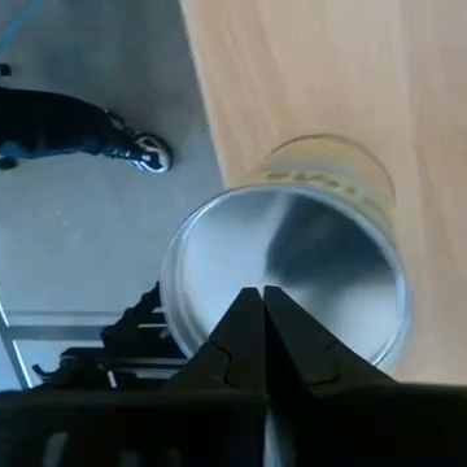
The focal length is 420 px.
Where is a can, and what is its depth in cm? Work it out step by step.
Location: (293, 232)
Endpoints: (174, 238), (398, 256)
Apparent size = sqrt((398 - 174)^2 + (256 - 238)^2) = 225 px
Actual size: about 6.0 cm
Distance from the camera = focal length * actual size / apparent size = 420 * 6.0 / 225 = 11.2 cm
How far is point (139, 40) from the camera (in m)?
1.171
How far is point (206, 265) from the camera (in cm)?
12.1
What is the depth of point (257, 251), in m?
0.116
